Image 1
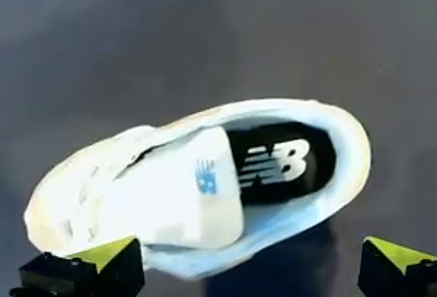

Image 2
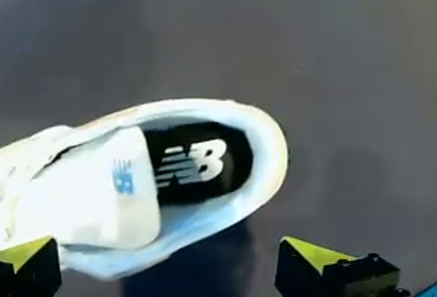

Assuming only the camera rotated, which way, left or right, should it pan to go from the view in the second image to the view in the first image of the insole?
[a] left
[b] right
[a] left
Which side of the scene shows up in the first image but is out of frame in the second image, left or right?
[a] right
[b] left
[b] left
